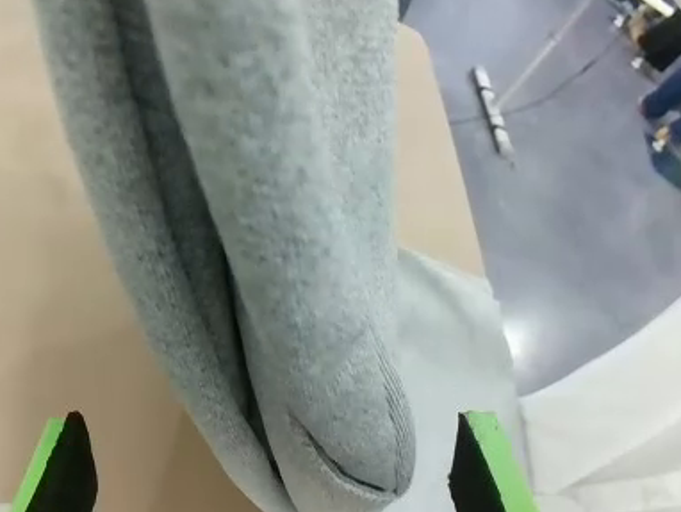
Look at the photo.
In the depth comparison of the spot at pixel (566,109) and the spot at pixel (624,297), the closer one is the spot at pixel (624,297).
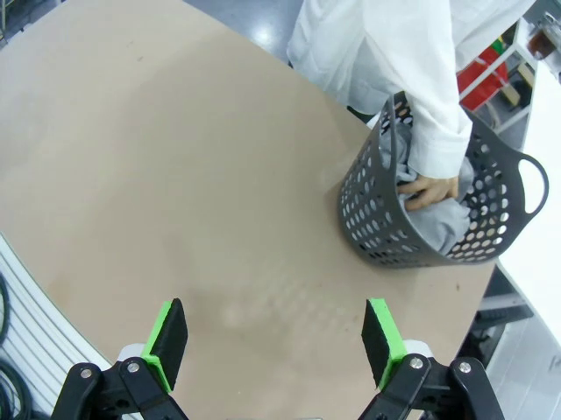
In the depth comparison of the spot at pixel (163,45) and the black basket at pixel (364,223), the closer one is the black basket at pixel (364,223).
